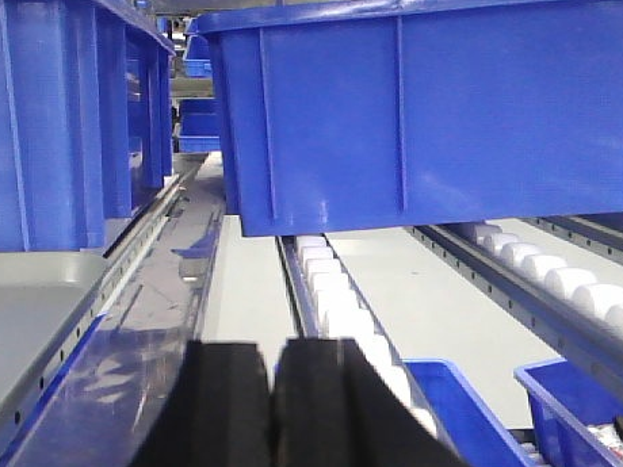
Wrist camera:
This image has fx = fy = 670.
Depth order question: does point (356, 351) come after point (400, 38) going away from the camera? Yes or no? no
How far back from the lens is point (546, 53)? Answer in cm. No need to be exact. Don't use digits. fifty-one centimetres
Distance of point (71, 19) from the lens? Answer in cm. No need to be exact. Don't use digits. thirty-six centimetres
